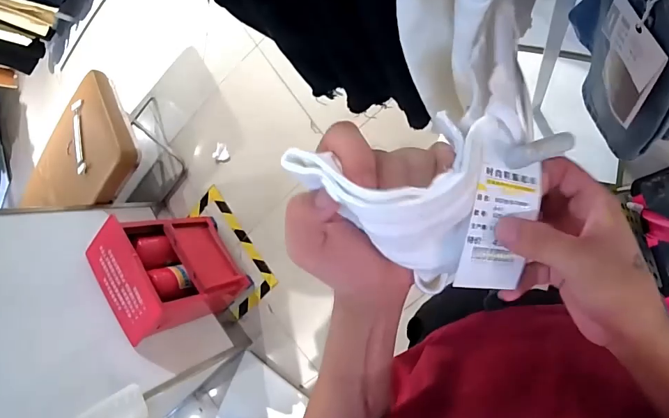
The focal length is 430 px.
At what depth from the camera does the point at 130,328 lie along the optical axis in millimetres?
1226

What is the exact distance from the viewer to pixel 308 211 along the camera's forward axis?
0.730 ft

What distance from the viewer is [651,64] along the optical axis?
0.843 ft

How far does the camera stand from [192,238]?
5.071 ft

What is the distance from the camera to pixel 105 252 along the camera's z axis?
1.28m

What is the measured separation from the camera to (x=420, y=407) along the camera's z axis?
13.00 inches

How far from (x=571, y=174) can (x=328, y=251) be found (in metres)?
0.16

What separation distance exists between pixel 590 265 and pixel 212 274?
4.691 ft

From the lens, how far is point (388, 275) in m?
0.26

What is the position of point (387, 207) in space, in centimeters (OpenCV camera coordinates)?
(2.5, -0.1, 19.9)

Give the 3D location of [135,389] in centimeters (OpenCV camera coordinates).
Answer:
(-56.1, 45.3, 98.5)

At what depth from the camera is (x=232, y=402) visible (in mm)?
1757

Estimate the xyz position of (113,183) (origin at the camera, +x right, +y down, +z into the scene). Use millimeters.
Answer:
(-877, -112, 1517)

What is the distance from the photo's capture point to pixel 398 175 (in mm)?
223
